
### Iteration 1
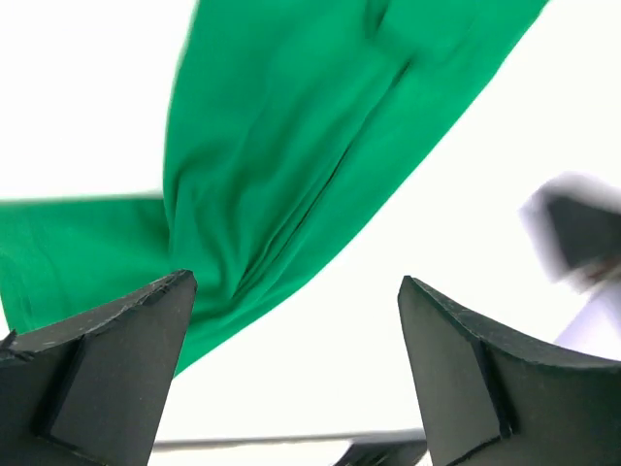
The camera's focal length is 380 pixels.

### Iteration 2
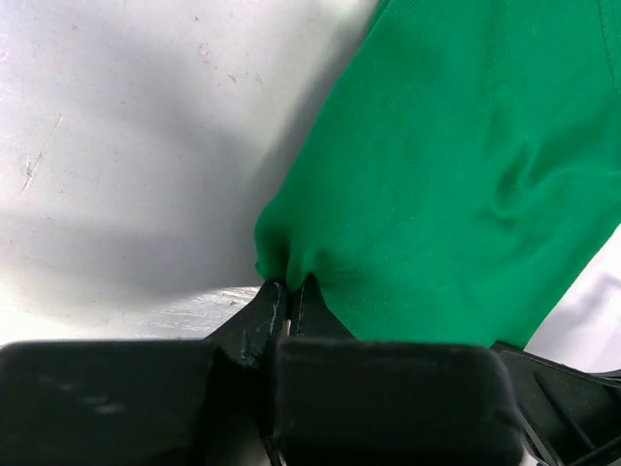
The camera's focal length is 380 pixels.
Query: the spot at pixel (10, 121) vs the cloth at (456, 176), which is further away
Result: I think the cloth at (456, 176).
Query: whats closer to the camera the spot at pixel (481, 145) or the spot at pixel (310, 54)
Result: Should be the spot at pixel (310, 54).
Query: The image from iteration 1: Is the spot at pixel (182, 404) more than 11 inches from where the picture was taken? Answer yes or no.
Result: yes
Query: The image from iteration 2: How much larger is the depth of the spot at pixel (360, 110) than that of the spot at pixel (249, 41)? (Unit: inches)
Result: Approximately 0.9 inches.
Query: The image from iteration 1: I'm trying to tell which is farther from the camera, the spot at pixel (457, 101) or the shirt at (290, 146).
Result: My answer is the spot at pixel (457, 101).
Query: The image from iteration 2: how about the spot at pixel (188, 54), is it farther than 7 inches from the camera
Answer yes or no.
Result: no
